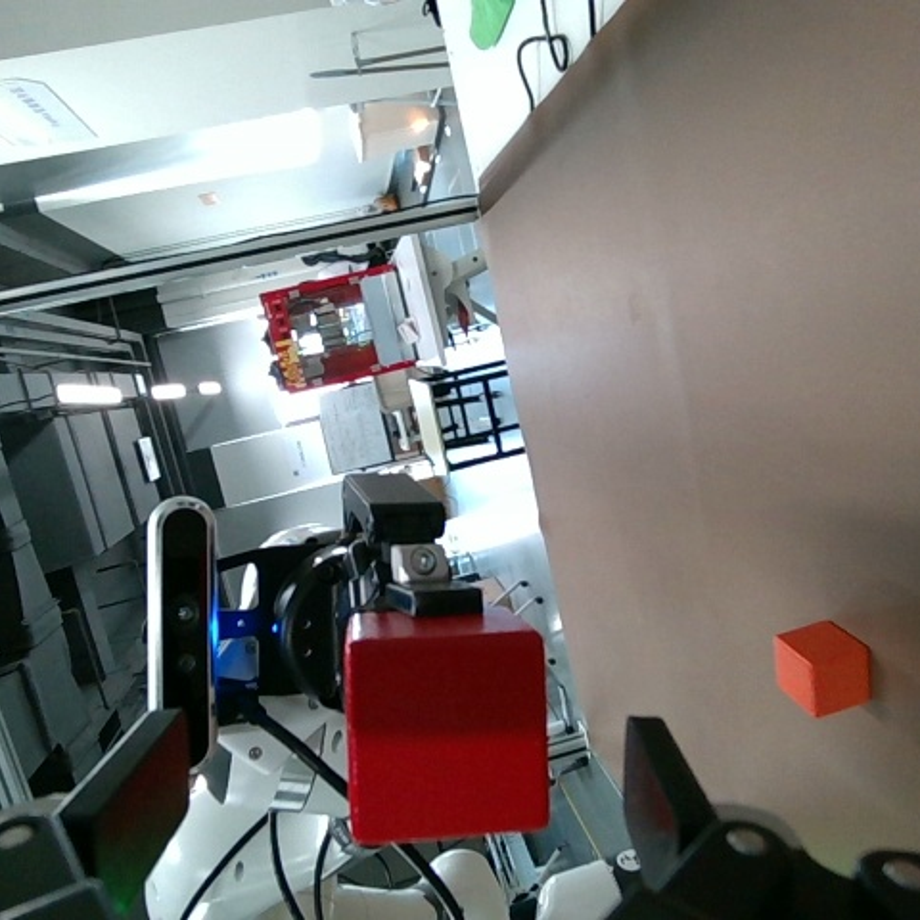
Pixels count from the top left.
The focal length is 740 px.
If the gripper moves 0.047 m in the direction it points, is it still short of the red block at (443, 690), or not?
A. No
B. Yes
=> A
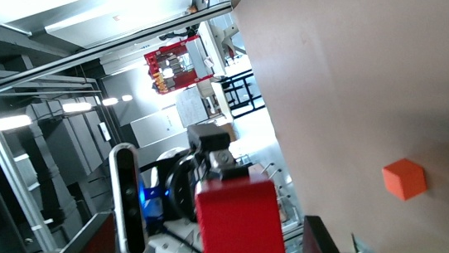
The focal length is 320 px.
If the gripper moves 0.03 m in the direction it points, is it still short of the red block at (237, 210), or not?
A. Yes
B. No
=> A
